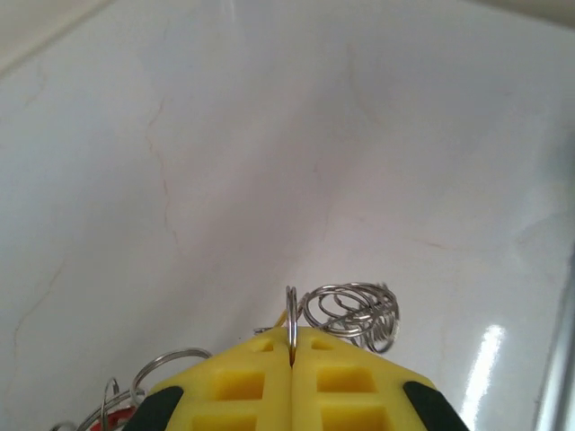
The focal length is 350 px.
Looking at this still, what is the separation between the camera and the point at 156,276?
336mm

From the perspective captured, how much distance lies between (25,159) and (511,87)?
1.999 ft

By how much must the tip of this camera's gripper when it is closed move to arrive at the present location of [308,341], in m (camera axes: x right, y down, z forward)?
(0.003, -0.005, -0.012)

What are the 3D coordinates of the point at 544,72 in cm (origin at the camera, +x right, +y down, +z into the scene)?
(34.4, -19.2, 46.9)

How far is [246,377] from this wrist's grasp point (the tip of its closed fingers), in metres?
0.024

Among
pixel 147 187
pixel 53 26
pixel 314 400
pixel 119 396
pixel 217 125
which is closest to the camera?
pixel 314 400

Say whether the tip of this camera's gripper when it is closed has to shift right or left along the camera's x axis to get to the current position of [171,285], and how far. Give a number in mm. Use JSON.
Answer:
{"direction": "left", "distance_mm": 112}

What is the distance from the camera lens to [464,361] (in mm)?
294

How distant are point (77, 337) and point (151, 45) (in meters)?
0.406

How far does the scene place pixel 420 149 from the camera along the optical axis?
0.408 meters

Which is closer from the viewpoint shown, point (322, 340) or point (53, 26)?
point (322, 340)

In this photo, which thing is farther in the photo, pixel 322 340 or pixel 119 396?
pixel 119 396

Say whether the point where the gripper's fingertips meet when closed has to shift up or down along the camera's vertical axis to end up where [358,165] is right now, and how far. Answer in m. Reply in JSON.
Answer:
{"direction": "up", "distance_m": 0.090}

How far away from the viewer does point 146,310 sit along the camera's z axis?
321 millimetres

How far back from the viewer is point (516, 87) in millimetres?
456

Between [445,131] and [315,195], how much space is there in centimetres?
18.2

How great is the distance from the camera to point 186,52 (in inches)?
19.65

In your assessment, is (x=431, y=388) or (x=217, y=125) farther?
(x=217, y=125)

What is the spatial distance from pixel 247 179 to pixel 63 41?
380 millimetres

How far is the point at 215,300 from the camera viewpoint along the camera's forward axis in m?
0.324

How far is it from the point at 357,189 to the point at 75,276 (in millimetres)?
295

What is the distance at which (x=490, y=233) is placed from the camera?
0.353 meters

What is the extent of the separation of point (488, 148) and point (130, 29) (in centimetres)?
52.6

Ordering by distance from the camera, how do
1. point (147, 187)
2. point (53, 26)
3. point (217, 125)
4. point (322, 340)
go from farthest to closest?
point (53, 26) > point (217, 125) > point (147, 187) > point (322, 340)

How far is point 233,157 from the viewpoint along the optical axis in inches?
15.97

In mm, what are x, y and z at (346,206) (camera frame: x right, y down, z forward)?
(61, -8, 371)

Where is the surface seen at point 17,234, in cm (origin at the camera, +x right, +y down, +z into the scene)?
(-27.8, 2.0, 36.0)
